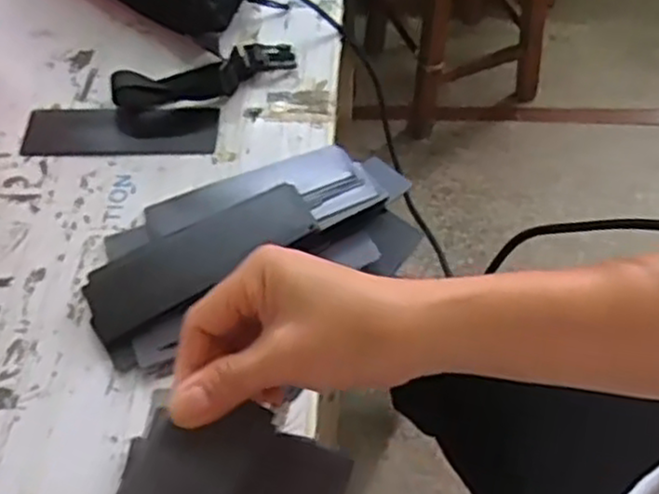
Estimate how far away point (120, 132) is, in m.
0.570
